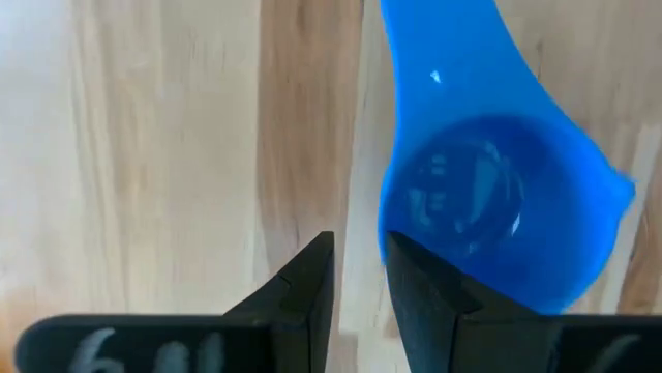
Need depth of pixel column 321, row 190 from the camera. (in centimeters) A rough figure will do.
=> approximately 16 centimeters
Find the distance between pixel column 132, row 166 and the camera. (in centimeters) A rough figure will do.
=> approximately 16 centimeters
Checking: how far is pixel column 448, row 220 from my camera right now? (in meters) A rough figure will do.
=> approximately 0.15 meters
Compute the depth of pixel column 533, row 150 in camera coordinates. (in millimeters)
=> approximately 125 millimeters
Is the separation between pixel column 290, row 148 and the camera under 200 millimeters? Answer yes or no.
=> yes
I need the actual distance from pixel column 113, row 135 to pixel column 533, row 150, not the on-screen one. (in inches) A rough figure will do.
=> approximately 7 inches
